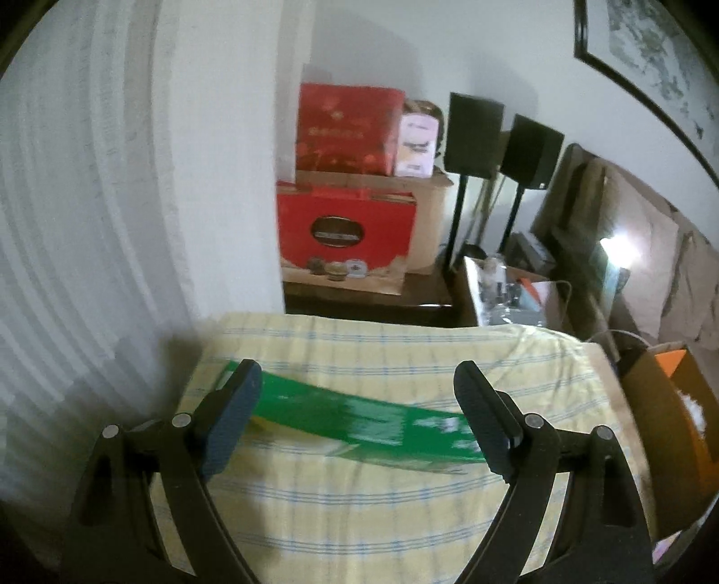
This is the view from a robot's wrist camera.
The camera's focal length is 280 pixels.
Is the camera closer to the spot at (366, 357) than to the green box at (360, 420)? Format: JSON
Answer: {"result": false}
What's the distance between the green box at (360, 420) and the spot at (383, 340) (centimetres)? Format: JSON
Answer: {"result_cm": 14.5}
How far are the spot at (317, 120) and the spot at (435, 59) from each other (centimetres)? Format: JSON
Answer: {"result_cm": 58.2}
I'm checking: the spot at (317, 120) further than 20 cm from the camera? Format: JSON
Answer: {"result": true}
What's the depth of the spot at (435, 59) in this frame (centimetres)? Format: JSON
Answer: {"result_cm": 68.1}
